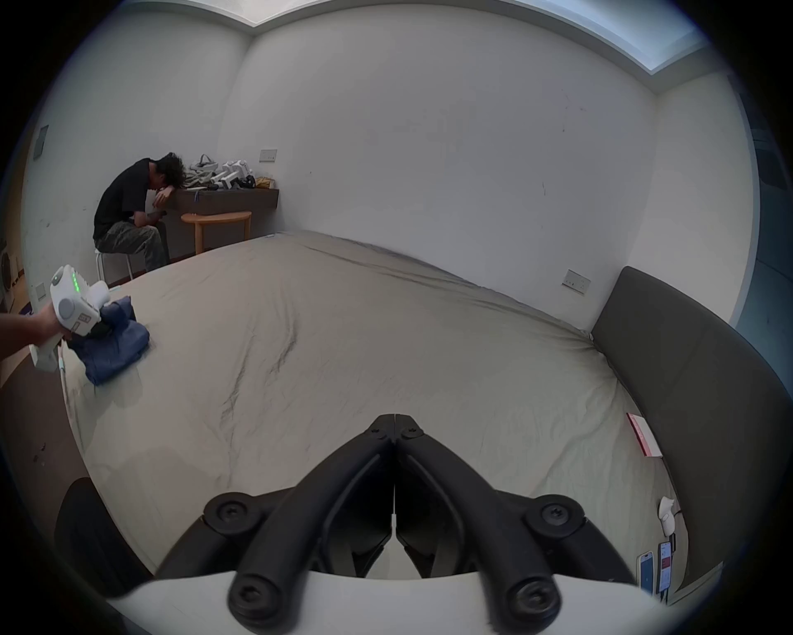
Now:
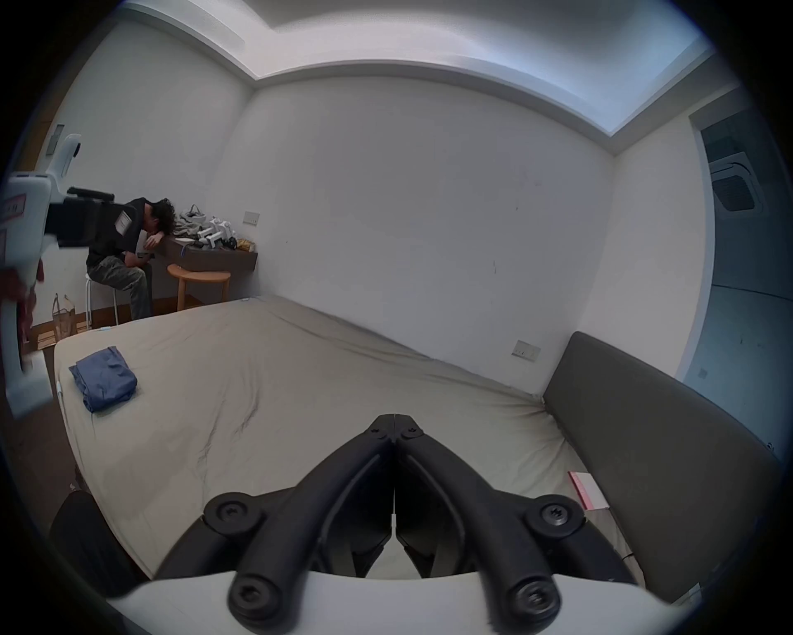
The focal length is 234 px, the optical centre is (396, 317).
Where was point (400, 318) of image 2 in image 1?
[443, 243]
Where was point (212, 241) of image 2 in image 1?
[227, 182]
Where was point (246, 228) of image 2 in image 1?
[264, 166]
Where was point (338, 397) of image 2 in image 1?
[389, 322]
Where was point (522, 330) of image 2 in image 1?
[572, 259]
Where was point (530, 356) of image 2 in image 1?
[580, 288]
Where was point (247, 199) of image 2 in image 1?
[261, 137]
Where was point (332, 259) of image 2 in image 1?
[363, 184]
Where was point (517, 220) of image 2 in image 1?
[564, 143]
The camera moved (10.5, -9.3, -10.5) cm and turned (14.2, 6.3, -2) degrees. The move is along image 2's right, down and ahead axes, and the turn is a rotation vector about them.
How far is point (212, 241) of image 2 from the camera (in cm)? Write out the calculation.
Match in image 1: (227, 182)
Lens distortion: too large to triangulate
Estimated depth ≈ 118.5 cm
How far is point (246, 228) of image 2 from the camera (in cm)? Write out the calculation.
Match in image 1: (264, 166)
Lens distortion: too large to triangulate
Estimated depth ≈ 156.0 cm
